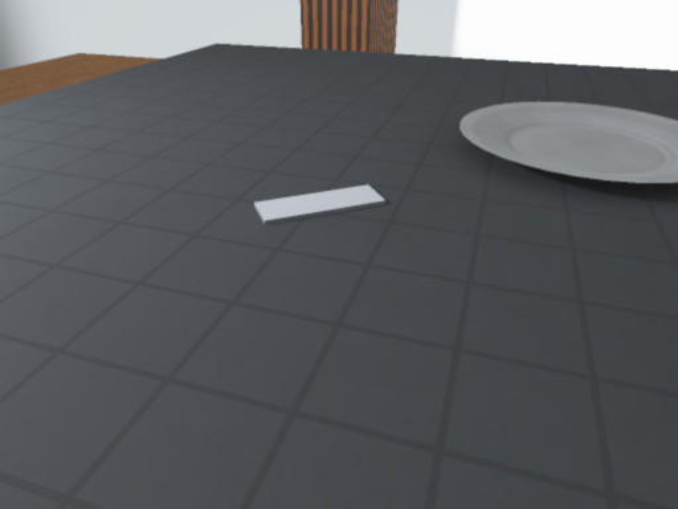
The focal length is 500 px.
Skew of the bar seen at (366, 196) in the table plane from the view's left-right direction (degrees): 21
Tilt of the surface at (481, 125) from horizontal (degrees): 13
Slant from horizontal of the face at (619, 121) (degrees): 15
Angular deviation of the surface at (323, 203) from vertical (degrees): 89
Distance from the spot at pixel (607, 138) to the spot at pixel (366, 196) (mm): 277
